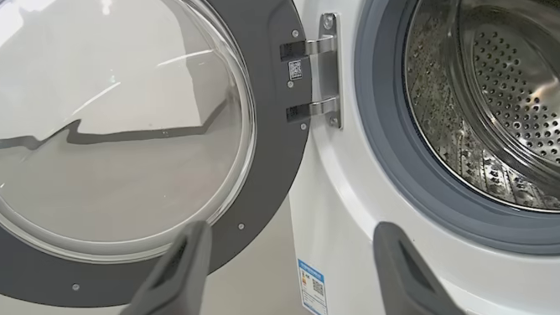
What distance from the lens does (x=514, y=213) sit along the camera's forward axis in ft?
1.46

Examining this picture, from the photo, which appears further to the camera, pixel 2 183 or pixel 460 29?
pixel 460 29

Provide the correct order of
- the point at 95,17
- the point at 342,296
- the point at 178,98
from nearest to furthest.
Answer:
the point at 95,17, the point at 178,98, the point at 342,296

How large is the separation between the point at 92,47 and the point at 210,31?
0.382 feet

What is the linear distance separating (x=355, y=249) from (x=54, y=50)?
44.8 cm

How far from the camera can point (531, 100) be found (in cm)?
72.6

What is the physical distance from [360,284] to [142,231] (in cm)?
33.4

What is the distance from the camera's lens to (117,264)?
483 mm

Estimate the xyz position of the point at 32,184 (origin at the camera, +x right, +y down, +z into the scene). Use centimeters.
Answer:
(-25.4, 2.8, 41.4)

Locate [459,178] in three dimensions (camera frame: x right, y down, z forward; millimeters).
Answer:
(238, 29, 547)

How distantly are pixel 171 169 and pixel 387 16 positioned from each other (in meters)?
0.30

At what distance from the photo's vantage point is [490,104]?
0.78 m

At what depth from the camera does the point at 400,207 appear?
532 millimetres

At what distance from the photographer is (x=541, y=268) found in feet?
1.33

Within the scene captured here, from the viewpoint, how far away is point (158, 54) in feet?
1.39

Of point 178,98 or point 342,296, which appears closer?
point 178,98

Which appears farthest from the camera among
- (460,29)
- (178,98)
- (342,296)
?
(460,29)

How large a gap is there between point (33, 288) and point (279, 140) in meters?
0.34

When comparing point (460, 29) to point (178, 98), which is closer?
point (178, 98)

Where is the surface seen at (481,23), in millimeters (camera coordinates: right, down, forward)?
(356, -237, 753)

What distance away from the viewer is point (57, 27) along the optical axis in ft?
1.28

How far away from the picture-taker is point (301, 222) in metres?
0.68

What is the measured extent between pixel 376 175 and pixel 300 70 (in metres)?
0.17
